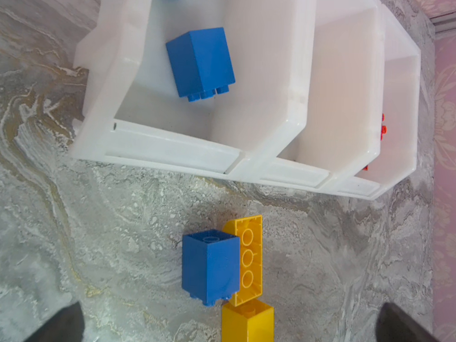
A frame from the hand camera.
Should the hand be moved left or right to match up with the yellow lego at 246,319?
right
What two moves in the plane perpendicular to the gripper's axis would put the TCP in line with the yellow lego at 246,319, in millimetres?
right 13 millimetres; down 132 millimetres
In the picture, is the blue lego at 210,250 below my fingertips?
no
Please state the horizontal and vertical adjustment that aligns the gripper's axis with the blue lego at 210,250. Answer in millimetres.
left 13 millimetres; down 69 millimetres
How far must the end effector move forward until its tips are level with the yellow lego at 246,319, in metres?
0.092 metres
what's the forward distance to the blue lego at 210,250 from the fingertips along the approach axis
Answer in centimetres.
9.8 centimetres
